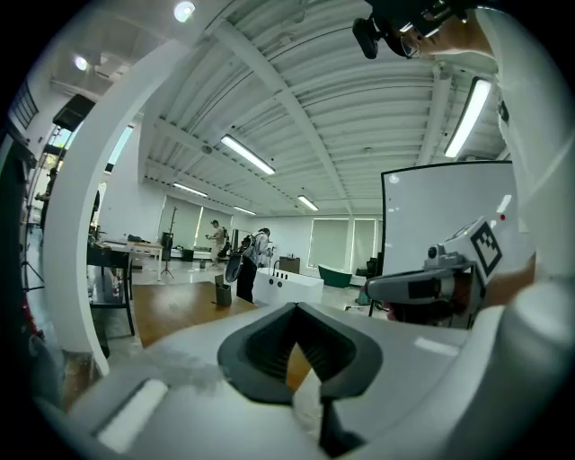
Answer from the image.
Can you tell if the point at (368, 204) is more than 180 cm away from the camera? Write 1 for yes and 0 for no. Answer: 1
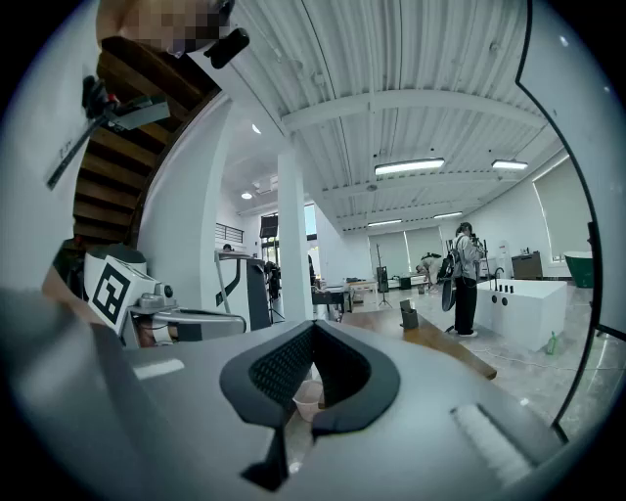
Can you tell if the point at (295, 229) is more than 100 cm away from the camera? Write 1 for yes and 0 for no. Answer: 1
